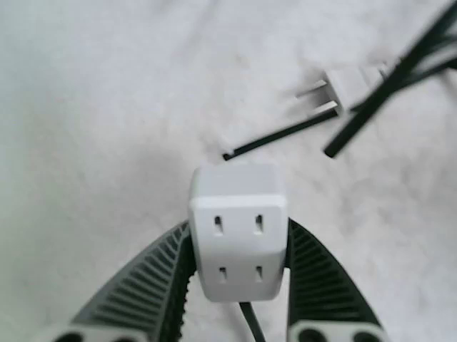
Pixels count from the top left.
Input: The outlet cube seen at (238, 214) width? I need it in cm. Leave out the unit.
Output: 3
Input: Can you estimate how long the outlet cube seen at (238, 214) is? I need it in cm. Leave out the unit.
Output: 5
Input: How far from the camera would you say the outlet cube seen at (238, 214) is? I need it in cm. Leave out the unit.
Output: 10
